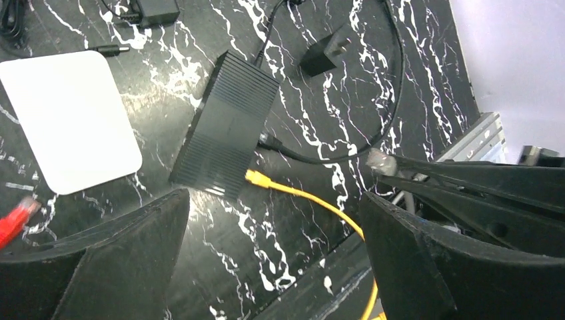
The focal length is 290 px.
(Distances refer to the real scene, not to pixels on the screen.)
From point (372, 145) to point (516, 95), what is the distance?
1.213ft

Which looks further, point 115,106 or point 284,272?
point 284,272

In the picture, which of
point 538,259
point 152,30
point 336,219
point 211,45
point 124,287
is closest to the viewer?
point 538,259

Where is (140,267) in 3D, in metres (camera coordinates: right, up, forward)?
(-0.047, -0.036, 0.098)

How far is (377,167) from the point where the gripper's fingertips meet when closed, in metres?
0.083

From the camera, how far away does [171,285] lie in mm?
287

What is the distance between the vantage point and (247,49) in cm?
32.2

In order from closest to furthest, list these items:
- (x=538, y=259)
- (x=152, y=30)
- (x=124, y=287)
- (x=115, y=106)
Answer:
(x=538, y=259) < (x=124, y=287) < (x=115, y=106) < (x=152, y=30)

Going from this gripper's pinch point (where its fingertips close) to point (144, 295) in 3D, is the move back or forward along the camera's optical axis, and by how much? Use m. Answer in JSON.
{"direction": "back", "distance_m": 0.048}

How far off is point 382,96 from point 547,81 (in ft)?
1.104

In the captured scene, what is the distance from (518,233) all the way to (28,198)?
33.6 centimetres

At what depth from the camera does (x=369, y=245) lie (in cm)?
13.5

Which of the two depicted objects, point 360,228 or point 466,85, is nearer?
point 360,228

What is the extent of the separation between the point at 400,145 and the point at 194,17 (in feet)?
1.138

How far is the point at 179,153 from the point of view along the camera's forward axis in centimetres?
28.5

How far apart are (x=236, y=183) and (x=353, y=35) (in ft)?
0.885

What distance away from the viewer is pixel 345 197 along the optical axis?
400 millimetres

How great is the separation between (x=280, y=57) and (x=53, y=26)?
0.219 m

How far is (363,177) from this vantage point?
416 millimetres

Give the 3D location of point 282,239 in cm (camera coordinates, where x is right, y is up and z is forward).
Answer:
(0.6, -9.2, 35.0)

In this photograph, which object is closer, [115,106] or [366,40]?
[115,106]

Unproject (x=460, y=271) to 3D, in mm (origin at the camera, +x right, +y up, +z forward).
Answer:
(44, -26, 68)

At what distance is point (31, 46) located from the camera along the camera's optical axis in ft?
0.750

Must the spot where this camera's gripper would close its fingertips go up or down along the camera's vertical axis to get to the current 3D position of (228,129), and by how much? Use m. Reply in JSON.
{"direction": "up", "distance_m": 0.051}

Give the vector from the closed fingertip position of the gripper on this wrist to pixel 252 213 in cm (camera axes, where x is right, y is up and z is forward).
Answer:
(-2.6, -4.0, 18.0)

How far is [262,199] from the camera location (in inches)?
13.23

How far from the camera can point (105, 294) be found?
78mm
